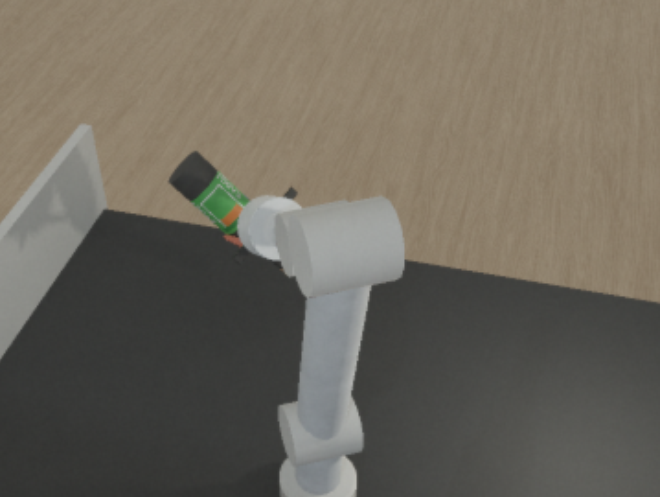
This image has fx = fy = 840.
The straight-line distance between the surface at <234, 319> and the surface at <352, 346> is 0.51 m.
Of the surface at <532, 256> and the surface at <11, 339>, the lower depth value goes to the surface at <11, 339>.
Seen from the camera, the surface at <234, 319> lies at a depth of 1.29 m.
